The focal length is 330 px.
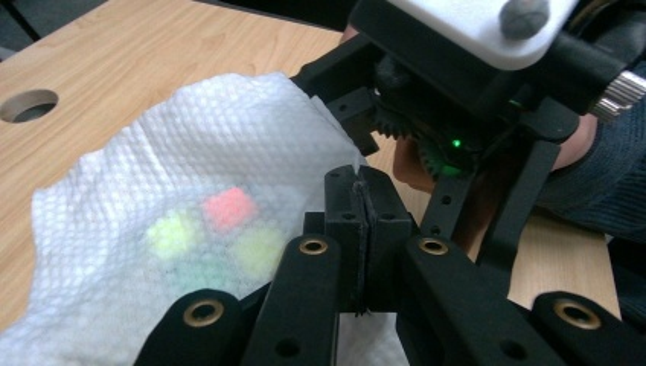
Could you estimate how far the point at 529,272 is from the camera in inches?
8.96

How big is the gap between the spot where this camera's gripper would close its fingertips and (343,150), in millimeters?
21

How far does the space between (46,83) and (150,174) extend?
27.4 centimetres

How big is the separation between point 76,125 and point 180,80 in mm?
105

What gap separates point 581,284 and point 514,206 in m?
0.18

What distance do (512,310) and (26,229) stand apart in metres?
0.31

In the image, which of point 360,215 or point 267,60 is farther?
point 267,60

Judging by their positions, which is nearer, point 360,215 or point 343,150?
point 360,215

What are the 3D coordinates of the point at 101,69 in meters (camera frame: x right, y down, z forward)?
(-0.240, -0.123, 0.355)

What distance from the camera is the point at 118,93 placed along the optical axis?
0.33 m

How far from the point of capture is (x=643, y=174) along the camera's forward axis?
185 mm

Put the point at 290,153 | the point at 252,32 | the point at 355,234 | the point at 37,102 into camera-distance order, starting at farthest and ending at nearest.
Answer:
the point at 252,32
the point at 37,102
the point at 290,153
the point at 355,234

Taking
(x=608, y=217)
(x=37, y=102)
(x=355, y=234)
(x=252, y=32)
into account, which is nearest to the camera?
(x=355, y=234)

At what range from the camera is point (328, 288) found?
0.198ft

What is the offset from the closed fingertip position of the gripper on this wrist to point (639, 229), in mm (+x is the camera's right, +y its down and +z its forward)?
(184, 21, 88)

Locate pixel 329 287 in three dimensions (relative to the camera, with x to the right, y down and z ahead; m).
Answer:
(0.001, 0.019, 0.061)

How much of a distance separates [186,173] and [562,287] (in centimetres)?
24.9

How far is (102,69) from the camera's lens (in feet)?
1.17

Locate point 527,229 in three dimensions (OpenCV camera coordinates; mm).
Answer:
(155, 35, 249)

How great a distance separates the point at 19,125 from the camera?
300mm

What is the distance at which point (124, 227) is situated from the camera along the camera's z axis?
0.17 meters

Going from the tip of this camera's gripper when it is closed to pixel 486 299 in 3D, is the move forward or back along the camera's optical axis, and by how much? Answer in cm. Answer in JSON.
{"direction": "back", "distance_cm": 5.7}

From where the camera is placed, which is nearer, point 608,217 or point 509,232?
point 509,232

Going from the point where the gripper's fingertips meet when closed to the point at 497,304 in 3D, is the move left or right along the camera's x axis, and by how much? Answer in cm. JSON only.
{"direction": "right", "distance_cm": 2.0}

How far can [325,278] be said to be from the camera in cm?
6.3

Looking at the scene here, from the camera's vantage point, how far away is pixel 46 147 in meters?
0.28

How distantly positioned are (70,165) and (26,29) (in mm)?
978
